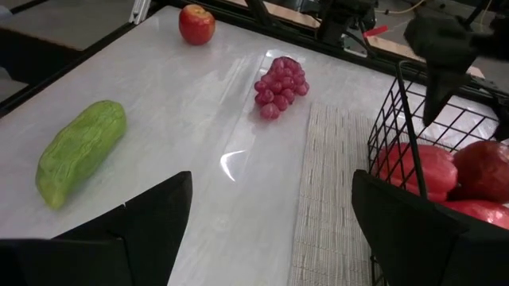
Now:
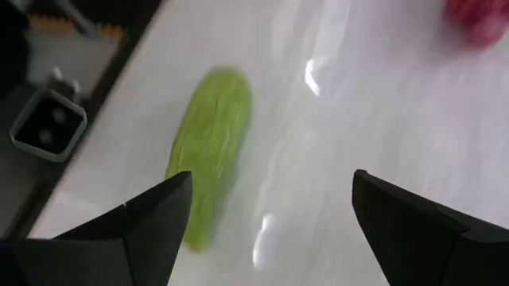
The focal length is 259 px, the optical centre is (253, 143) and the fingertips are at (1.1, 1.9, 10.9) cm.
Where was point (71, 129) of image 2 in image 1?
out of view
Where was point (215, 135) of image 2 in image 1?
[90, 132]
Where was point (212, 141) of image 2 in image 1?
[87, 134]
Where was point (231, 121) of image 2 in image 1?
[104, 128]
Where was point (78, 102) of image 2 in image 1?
out of view
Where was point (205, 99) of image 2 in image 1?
[91, 113]
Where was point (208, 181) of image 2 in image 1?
[76, 154]
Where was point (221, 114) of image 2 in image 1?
[98, 123]
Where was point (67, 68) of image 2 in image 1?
out of view
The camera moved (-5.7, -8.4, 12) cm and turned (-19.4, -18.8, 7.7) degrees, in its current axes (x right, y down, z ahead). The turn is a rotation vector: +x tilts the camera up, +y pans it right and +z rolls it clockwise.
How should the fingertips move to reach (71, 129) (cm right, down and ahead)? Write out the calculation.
Match in image 1: out of view, so can't triangulate
Estimated depth ≈ 21.0 cm
Right of the camera ≈ -14.9 cm
Down from the camera ≈ -1.2 cm
Offset = (right, down, depth) − fingertips = (-14.9, -1.2, 21.0) − (1.1, 1.9, 10.9) = (-16.0, -3.1, 10.1) cm
If I closed now, would that point be between the fingertips? no
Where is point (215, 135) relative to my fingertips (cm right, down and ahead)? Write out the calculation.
Match in image 1: (90, 132)
Lens distortion: small
Without the rotation = (90, 132) rotated by (19.4, 18.8, -7.7) degrees = (180, 62)
Parallax in y = 62 − 135 = -73 px
Pixels from centre = 62 − 143 = -81 px
Depth = (focal length × move down − pixels from centre × move ahead) / parallax = (259 × (-8.4) − (-81) × 12) / (-73) = (-2175.6 − (-972)) / (-73) = -1203.6 / (-73) = 16.5 cm
Right of the camera = (x − centre x) × depth / focal length = (215 − 253) × 16.5 / 259 = -2.4 cm
Down from the camera = (y − centre y) × depth / focal length = (135 − 143) × 16.5 / 259 = -0.5 cm
Offset = (right, down, depth) − fingertips = (-2.4, -0.5, 16.5) − (1.1, 1.9, 10.9) = (-3.5, -2.4, 5.6) cm
If I closed now, would that point be between the fingertips? no
